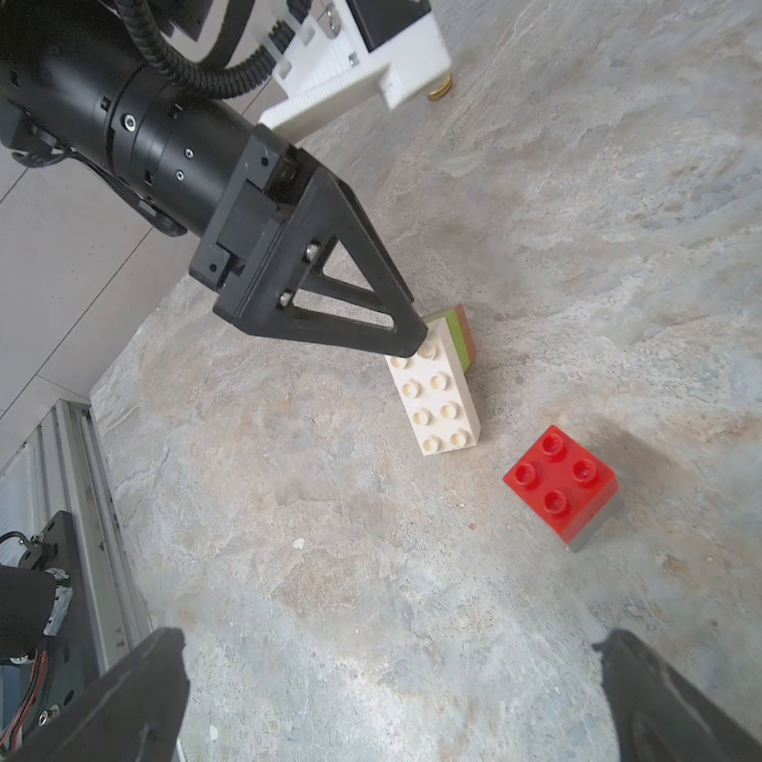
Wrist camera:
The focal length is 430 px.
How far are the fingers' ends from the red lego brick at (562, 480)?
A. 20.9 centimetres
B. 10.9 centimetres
B. 10.9 centimetres

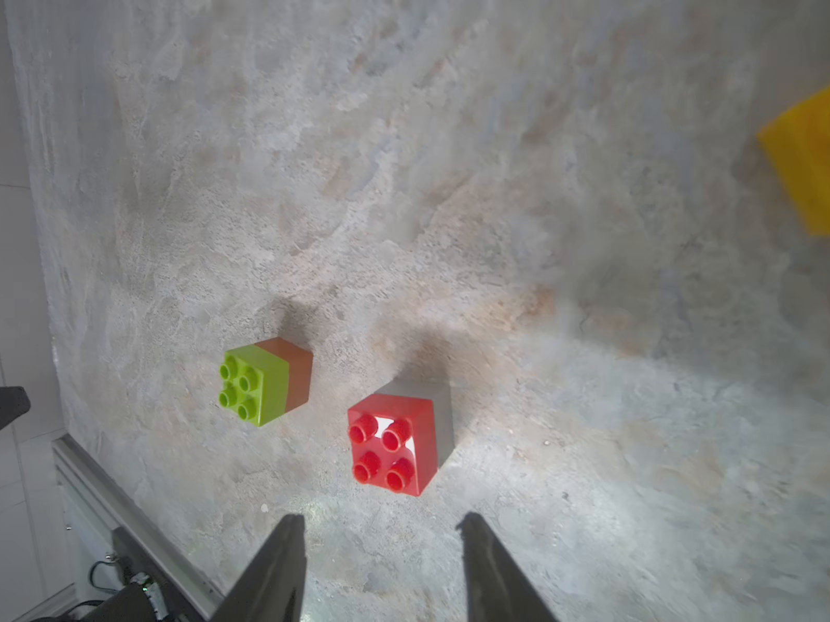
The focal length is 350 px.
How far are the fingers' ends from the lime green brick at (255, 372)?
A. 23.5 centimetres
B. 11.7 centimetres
B. 11.7 centimetres

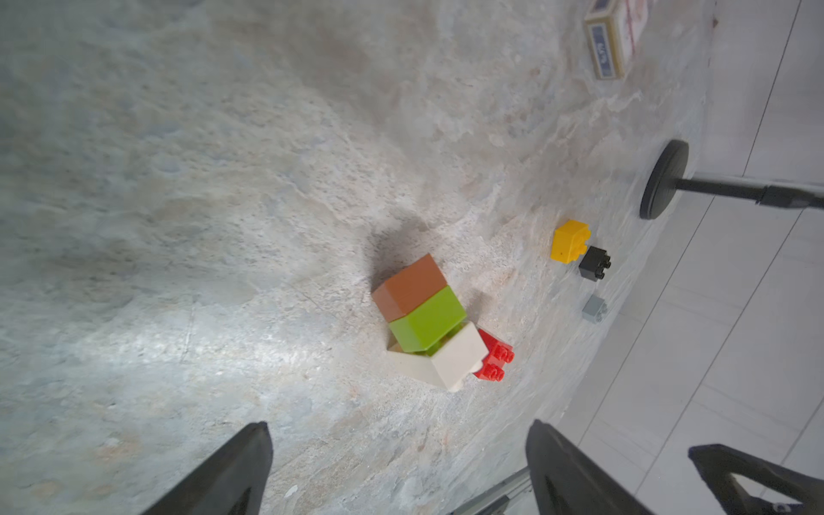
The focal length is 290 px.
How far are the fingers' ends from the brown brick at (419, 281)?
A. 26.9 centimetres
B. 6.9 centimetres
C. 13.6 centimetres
B. 6.9 centimetres

